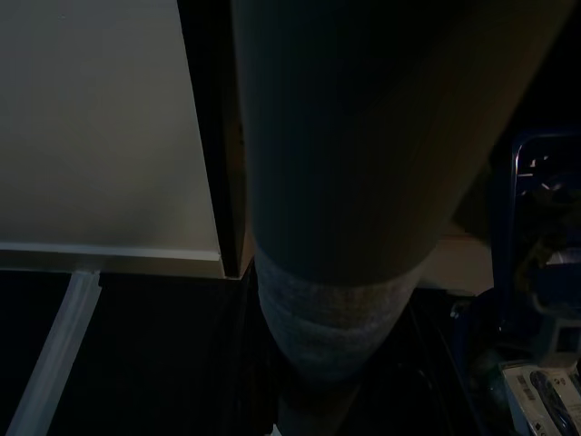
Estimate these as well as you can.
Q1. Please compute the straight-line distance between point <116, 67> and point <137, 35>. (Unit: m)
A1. 0.056 m.

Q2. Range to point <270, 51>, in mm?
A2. 50 mm.

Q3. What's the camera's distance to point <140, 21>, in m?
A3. 0.405 m.

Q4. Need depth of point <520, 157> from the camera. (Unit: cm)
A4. 46.4 cm.

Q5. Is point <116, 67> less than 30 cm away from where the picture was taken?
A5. Nope.

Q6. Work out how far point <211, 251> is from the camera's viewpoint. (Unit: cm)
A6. 80.5 cm.

